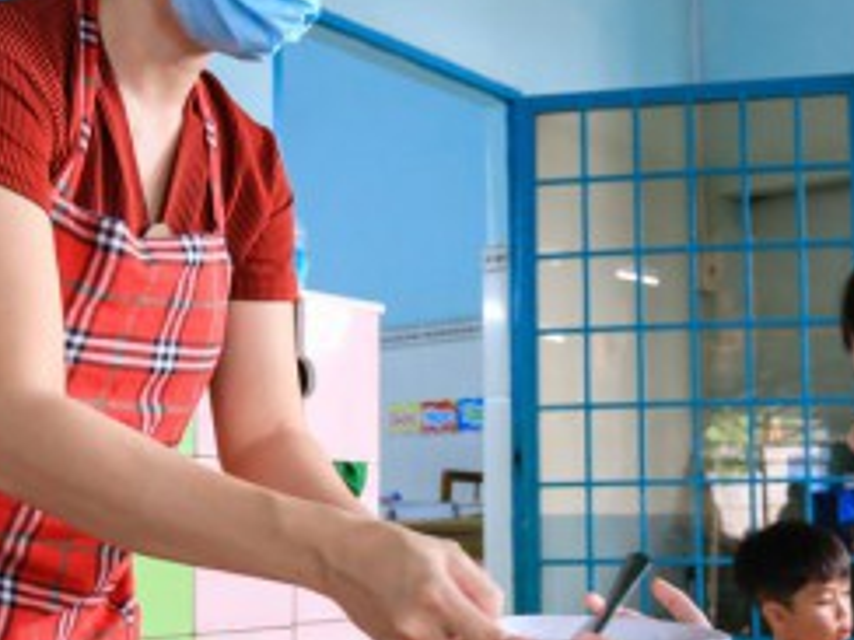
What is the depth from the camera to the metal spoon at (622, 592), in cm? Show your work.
Edges: (644, 551), (590, 633)
Actual size across the line of sight: about 7.9 cm
Apparent size = sqrt((644 - 590)^2 + (633 - 551)^2) = 98 px
Focal length: about 1470 px
Depth = focal length * actual size / apparent size = 1470 * 7.9 / 98 = 118.5 cm
